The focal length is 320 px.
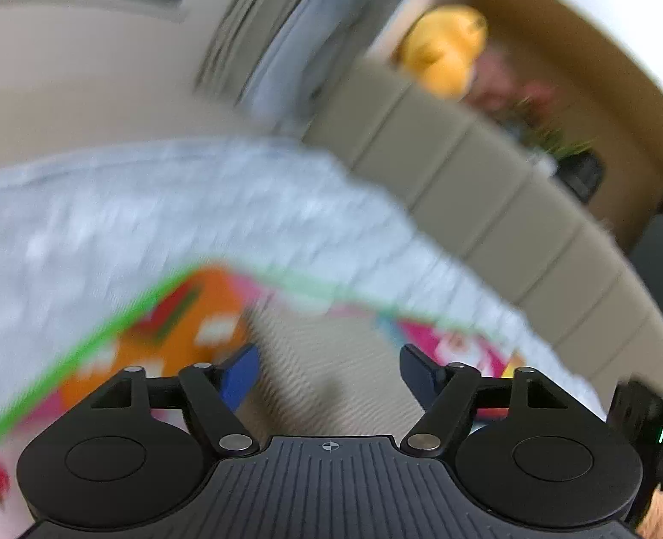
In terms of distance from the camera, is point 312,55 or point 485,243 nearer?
point 485,243

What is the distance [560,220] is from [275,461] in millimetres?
826

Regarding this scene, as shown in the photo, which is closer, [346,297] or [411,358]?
[411,358]

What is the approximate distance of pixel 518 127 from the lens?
0.736 m

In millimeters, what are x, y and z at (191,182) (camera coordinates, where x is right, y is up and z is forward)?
(-196, 123, 408)

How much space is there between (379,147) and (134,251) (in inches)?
26.11

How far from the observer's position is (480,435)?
0.059 metres

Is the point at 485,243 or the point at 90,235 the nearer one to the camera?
the point at 90,235

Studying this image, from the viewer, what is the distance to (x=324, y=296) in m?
0.367

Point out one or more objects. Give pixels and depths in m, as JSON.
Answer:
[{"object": "yellow toy", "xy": [448, 50], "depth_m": 0.719}, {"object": "potted plant", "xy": [576, 161], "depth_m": 0.850}]

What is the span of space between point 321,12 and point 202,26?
0.528 m

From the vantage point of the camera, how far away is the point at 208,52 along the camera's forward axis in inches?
44.39

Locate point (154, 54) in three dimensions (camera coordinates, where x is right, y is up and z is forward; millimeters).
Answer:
(-724, 886, 942)

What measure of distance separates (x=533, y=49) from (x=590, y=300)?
0.947 metres

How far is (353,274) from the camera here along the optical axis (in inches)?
17.69

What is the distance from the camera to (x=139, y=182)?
1.125 ft

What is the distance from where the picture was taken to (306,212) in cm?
51.6

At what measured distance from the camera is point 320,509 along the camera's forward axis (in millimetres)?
43
